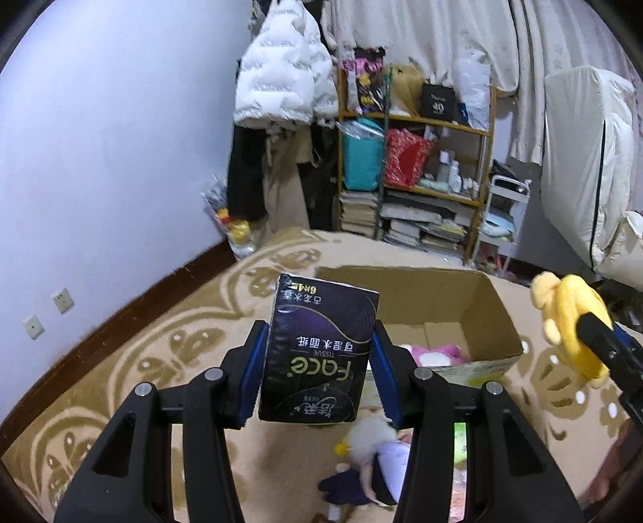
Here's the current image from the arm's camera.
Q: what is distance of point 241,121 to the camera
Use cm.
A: Maybe 74.2 cm.
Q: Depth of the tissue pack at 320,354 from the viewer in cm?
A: It's about 9.6 cm away.
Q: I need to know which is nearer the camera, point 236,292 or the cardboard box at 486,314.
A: That would be the cardboard box at 486,314.
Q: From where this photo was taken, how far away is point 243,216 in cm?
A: 113.0 cm from the camera.
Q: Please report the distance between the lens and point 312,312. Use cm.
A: 9.7 cm or so.
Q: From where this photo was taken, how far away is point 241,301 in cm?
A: Its depth is about 44.2 cm.
